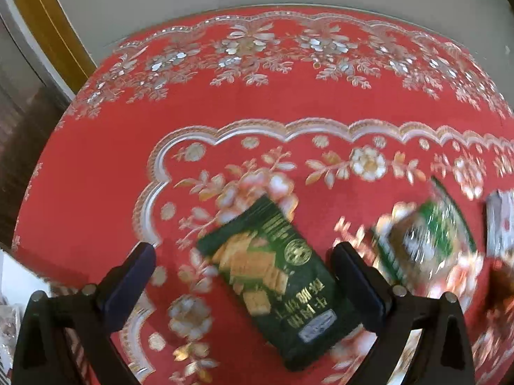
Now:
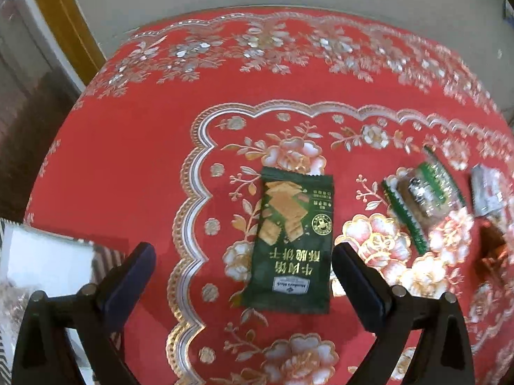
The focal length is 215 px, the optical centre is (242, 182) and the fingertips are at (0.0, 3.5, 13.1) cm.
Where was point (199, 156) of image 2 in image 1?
[152, 193]
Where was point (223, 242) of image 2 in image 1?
[169, 294]
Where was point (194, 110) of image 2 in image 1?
[155, 136]
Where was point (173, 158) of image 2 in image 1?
[130, 192]
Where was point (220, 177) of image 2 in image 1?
[170, 220]
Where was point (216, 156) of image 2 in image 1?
[169, 194]
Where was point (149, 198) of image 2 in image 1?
[105, 237]
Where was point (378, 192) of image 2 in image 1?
[364, 241]
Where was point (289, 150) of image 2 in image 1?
[251, 187]
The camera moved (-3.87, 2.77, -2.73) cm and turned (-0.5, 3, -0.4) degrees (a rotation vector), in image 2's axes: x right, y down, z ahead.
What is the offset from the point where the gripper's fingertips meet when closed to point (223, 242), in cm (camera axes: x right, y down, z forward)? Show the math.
Match in image 1: (169, 294)
Lens distortion: too large to triangulate
Depth ~ 13.9 cm
Right of the camera = (x - centre x) * depth / focal length = (223 - 242) * 13.9 / 215 = -1.2 cm
Down from the camera = (y - centre y) * depth / focal length = (242 - 182) * 13.9 / 215 = 3.9 cm
From the fingertips = (right, down, depth) - fingertips = (-1.2, 3.9, 13.9) - (0.0, 3.5, 13.1) = (-1.2, 0.4, 0.8) cm
Between the fingers? maybe
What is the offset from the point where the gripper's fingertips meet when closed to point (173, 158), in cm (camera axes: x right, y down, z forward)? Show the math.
Match in image 1: (130, 192)
Lens distortion: too large to triangulate
Depth ~ 17.4 cm
Right of the camera ~ -5.9 cm
Down from the camera ~ -2.0 cm
From the fingertips = (right, down, depth) - fingertips = (-5.9, -2.0, 17.4) - (0.0, 3.5, 13.1) = (-5.9, -5.5, 4.3) cm
Between the fingers? no
